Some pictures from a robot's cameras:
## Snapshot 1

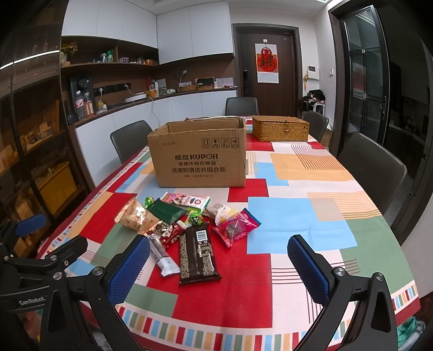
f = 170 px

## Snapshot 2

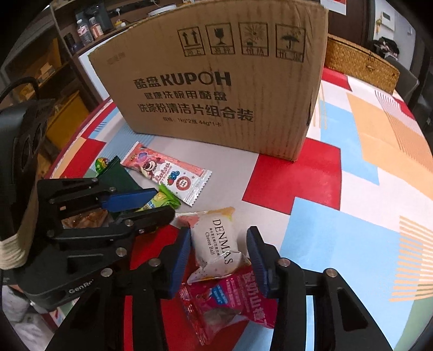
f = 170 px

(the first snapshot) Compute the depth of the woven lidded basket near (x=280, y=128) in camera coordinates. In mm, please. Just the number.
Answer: 670
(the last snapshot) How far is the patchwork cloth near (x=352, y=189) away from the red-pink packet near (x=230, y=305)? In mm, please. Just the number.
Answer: 161
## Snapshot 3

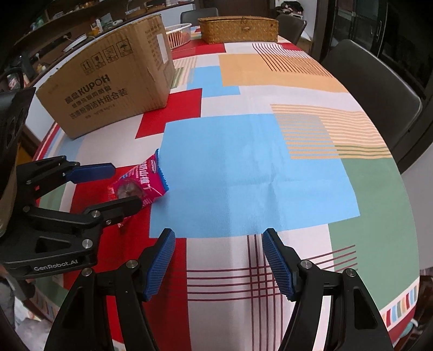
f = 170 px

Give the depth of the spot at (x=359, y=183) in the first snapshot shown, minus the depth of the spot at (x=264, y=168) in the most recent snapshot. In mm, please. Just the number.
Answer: 300
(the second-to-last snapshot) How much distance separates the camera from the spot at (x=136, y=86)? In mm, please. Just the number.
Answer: 134
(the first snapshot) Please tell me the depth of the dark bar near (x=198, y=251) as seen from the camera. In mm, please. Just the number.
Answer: 252
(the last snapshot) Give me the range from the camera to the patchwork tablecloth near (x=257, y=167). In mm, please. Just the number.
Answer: 171
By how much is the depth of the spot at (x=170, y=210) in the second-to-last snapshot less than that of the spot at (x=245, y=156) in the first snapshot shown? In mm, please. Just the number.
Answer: 230
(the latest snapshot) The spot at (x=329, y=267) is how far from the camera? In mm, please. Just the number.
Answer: 118
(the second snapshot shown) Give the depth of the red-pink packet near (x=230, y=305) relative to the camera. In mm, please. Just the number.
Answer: 86
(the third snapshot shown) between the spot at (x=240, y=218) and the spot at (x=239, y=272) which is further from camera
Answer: spot at (x=240, y=218)
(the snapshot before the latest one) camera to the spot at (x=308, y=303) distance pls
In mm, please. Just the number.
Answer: 98
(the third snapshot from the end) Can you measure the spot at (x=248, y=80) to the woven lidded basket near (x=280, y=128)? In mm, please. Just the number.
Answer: 2014
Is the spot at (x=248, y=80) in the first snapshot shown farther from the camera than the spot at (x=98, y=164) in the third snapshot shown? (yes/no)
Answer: Yes.
